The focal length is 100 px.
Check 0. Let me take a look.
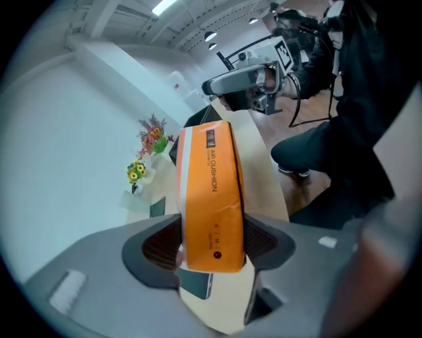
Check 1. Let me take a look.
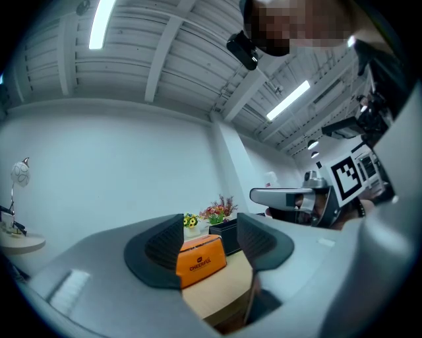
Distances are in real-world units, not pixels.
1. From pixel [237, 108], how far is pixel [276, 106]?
approx. 895mm
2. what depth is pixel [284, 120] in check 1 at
approx. 2463mm
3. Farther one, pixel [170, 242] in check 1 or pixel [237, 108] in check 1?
pixel [237, 108] in check 1
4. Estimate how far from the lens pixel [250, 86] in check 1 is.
approx. 1471mm
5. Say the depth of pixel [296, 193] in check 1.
approx. 125mm
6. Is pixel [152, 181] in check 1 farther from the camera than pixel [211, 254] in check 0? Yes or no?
yes
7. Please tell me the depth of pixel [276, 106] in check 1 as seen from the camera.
approx. 1736mm
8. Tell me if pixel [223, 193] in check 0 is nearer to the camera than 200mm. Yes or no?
yes
